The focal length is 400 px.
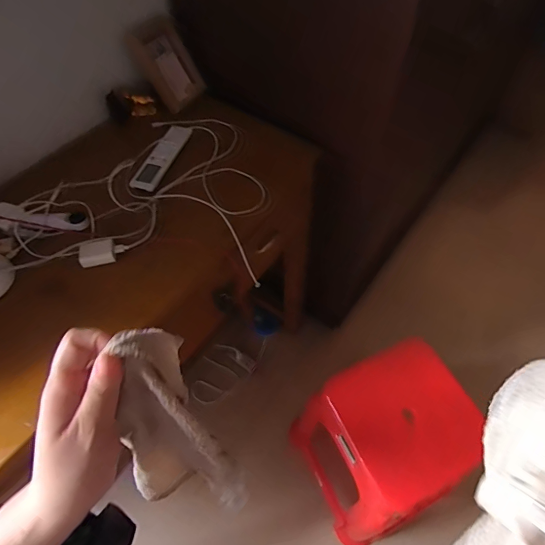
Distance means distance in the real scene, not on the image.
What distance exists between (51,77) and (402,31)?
0.933 meters

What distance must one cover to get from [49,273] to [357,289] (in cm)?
104.0

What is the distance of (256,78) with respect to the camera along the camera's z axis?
1.012 meters

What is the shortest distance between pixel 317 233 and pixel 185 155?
2.041 ft

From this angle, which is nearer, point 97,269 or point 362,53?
point 97,269

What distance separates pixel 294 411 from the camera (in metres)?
1.400

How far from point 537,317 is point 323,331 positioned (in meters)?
1.117

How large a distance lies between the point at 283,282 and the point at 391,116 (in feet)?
2.155

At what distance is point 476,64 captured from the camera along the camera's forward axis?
1.218 m

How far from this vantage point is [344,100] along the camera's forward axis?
3.888 ft

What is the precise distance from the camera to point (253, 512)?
4.169 ft

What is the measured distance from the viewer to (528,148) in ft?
6.670

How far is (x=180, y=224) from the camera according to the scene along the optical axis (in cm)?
71.6

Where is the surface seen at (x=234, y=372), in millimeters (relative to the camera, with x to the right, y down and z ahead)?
(-129, 346, 1400)

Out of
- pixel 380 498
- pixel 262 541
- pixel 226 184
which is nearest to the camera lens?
pixel 226 184

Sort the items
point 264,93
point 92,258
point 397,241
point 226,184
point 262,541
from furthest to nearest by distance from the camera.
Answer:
point 397,241
point 262,541
point 264,93
point 226,184
point 92,258

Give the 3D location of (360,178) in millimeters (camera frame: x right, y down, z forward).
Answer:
(299, -319, 1326)

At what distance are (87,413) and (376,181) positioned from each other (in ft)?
4.130

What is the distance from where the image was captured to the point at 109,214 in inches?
29.20

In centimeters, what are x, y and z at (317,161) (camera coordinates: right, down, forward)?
(14.2, -35.2, 123.5)

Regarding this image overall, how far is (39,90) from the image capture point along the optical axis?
2.540ft

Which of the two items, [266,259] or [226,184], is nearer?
[226,184]

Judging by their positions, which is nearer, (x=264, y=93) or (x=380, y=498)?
(x=380, y=498)
